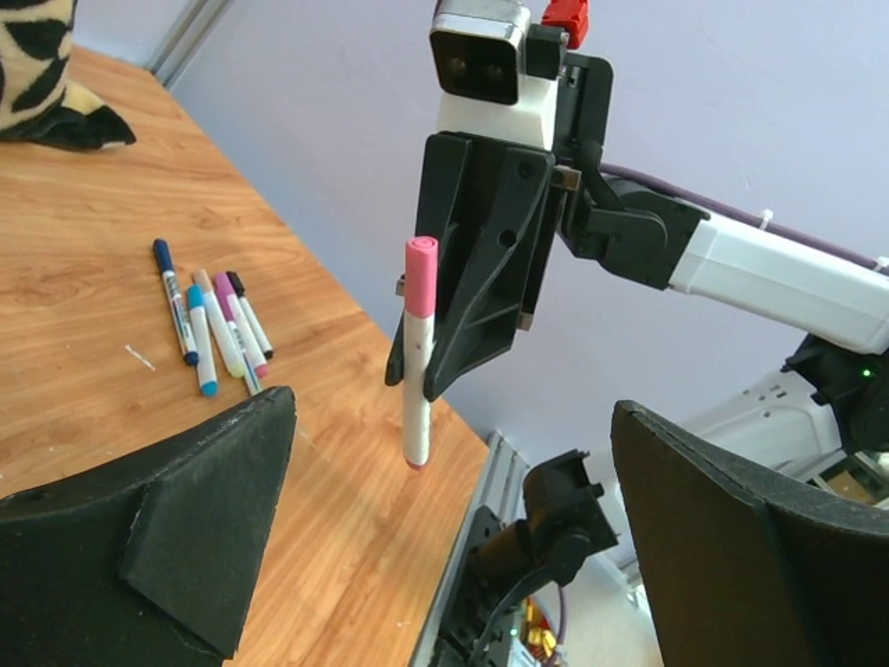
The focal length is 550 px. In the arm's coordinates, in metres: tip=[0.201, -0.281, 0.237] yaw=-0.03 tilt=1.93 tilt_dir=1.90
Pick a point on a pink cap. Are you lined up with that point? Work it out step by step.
Pink cap: at (421, 253)
Where the gripper would land if it went straight down: below the image
Error right in the image ≈ -0.028 m
Error up in the image ≈ 0.065 m
Image right, in the arm's axes = (cos(yaw), sin(yaw)) = (cos(-0.03), sin(-0.03)) = (1.000, -0.030)
Image up, in the arm's axes = (-sin(yaw), cos(yaw)) = (0.030, 1.000)
Move = error right × image right + error up × image up = -0.028 × (1.000, -0.030) + 0.065 × (0.030, 1.000) = (-0.026, 0.066) m
Goal = tip + move = (0.201, -0.281) + (-0.026, 0.066) = (0.175, -0.215) m
Length of the move = √((-0.026)² + 0.066²) = 0.071 m
Lined up (within 0.02 m)? 0.071 ≥ 0.02, so no
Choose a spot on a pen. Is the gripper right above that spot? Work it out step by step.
Pen: at (161, 250)
Where the gripper would land if it went straight down: below the image
Error right in the image ≈ -0.169 m
Error up in the image ≈ 0.337 m
Image right, in the arm's axes = (cos(yaw), sin(yaw)) = (cos(-0.03), sin(-0.03)) = (1.000, -0.030)
Image up, in the arm's axes = (-sin(yaw), cos(yaw)) = (0.030, 1.000)
Move = error right × image right + error up × image up = -0.169 × (1.000, -0.030) + 0.337 × (0.030, 1.000) = (-0.159, 0.342) m
Goal = tip + move = (0.201, -0.281) + (-0.159, 0.342) = (0.042, 0.061) m
Length of the move = √((-0.159)² + 0.342²) = 0.377 m
Lined up (within 0.02 m)? 0.377 ≥ 0.02, so no
